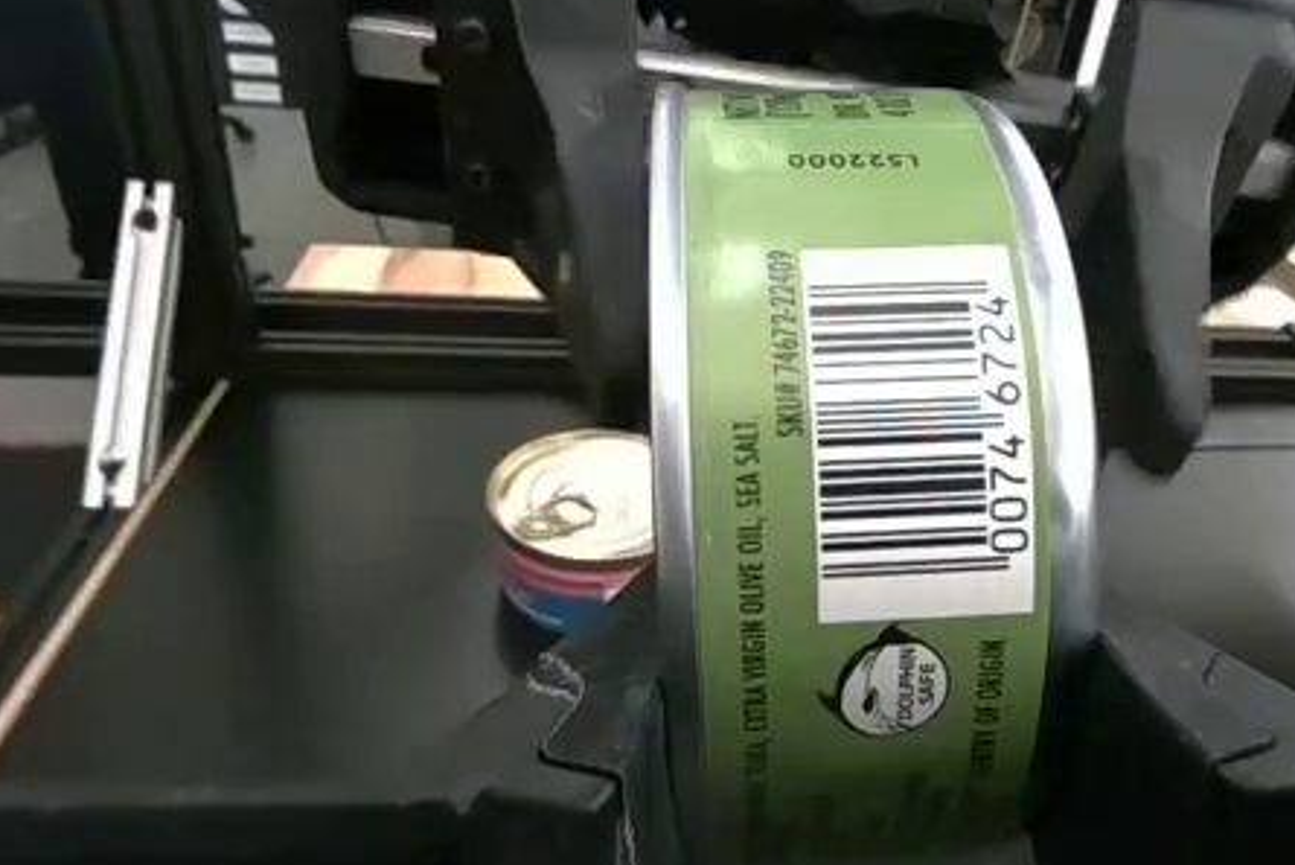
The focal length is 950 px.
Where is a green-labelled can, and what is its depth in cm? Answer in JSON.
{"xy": [877, 449], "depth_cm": 7.1}
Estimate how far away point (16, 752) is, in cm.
30.1
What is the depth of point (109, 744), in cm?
30.8
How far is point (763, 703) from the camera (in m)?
0.07
